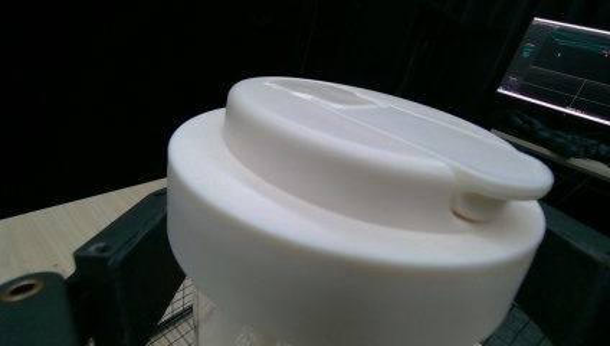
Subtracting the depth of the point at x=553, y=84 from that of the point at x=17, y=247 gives -1.06 m.
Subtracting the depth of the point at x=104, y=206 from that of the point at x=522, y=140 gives 0.74 m.
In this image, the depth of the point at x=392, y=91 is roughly 1.46 m.
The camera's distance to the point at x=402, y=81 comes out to 1.44 m.
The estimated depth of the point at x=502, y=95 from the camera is 1.54 m.
